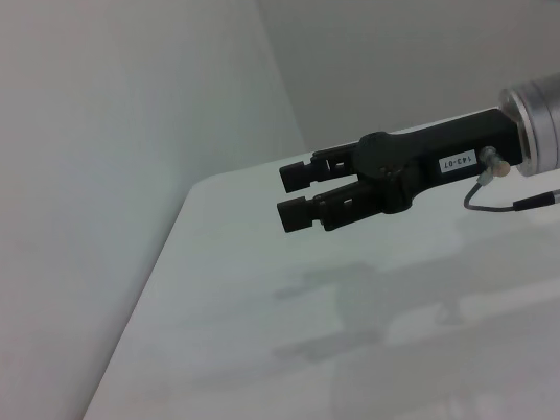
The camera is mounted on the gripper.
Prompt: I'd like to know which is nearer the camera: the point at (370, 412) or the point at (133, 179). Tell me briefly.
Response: The point at (370, 412) is closer to the camera.

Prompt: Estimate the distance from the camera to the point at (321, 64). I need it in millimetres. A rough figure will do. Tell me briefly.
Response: 740 millimetres from the camera.

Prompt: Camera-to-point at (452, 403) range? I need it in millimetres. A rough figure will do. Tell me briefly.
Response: The depth is 290 millimetres.

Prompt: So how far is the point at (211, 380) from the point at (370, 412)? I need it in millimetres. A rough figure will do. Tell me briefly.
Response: About 93 millimetres apart.

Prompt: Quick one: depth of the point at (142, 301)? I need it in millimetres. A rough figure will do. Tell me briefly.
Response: Its depth is about 432 millimetres.

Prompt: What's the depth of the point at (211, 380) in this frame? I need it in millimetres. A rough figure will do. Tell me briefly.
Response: Estimated at 349 millimetres.

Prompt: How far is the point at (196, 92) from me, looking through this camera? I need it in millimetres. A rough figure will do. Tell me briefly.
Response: The depth is 575 millimetres.

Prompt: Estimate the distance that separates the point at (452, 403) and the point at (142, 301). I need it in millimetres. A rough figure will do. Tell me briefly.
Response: That's roughly 223 millimetres.

